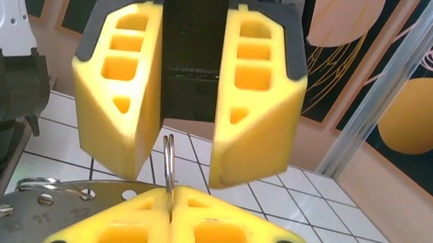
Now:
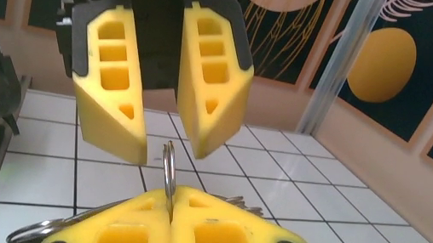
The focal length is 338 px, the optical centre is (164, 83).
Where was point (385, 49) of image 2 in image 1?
[424, 100]
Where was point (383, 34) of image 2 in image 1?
[422, 83]
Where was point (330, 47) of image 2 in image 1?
[363, 89]
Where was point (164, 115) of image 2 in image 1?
[184, 135]
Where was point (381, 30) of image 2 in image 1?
[421, 79]
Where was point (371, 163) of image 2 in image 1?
[396, 218]
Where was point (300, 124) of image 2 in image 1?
[321, 165]
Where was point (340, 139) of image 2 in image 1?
[363, 187]
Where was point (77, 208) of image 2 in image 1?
hidden
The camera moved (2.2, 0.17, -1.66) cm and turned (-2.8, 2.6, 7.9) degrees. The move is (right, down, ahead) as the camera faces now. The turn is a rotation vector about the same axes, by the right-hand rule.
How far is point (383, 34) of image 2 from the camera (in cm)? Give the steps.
Same point in image 1: (422, 83)
Lens distortion: too large to triangulate
Depth by eye ≈ 77.9 cm
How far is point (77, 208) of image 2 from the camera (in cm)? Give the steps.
Same point in image 1: hidden, so can't triangulate
Depth by eye ≈ 41.6 cm
